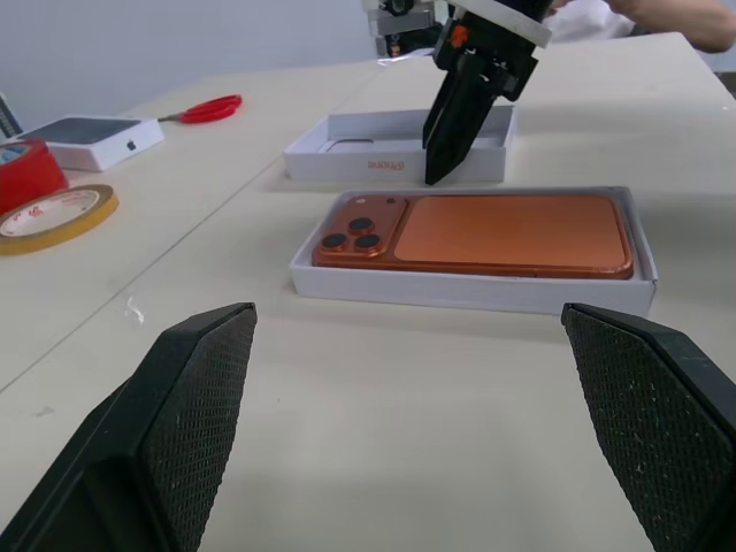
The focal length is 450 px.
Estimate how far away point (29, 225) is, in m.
0.39
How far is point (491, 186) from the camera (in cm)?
31.5
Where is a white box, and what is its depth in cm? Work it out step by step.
Location: (470, 290)
Endpoints: (300, 246), (650, 250)
Span in pixels = sqrt((650 - 300)^2 + (250 - 246)^2) = 350 px
True span ≈ 17.3 cm
Distance = focal length * true span / span in pixels = 450 * 17.3 / 350 = 22.2 cm
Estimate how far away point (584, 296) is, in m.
0.20
